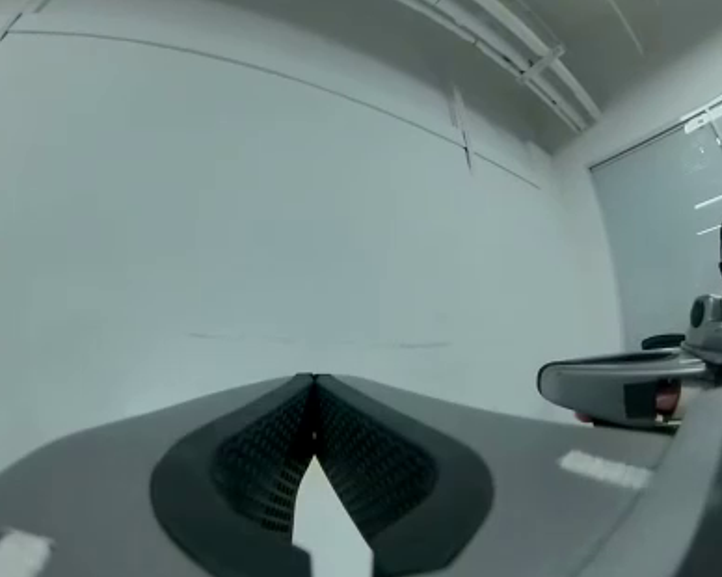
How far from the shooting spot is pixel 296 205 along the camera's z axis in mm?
885

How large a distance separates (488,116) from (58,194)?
2427 mm

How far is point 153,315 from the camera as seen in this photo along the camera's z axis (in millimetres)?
625

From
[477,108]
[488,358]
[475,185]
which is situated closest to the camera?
[488,358]

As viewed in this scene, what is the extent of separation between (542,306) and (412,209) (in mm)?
1127

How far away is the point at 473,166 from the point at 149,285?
1.640 meters

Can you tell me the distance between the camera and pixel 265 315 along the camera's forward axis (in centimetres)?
79.3

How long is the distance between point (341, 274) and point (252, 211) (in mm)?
361

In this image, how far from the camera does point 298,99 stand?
942 mm

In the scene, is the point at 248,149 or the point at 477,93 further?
the point at 477,93

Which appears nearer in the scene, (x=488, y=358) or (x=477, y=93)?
(x=488, y=358)

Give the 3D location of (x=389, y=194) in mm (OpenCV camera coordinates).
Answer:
(125, -379, 1110)

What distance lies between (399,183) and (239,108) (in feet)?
2.328

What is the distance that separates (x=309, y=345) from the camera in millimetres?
856

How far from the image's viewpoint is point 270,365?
785 millimetres

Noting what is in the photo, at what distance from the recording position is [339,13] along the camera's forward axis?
1.195m

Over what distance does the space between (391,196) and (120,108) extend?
1.058 m

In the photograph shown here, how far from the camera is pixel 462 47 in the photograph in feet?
6.012

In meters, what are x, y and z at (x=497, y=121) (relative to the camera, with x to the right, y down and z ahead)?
(1.076, -1.200, 1.841)

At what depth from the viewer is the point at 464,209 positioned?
1.362 metres

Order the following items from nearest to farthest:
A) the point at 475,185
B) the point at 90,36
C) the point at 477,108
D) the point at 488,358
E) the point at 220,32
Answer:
1. the point at 90,36
2. the point at 220,32
3. the point at 488,358
4. the point at 475,185
5. the point at 477,108

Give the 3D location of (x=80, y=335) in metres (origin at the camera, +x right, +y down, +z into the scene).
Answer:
(-0.705, 0.153, 0.511)

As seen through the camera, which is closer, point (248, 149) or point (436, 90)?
point (248, 149)
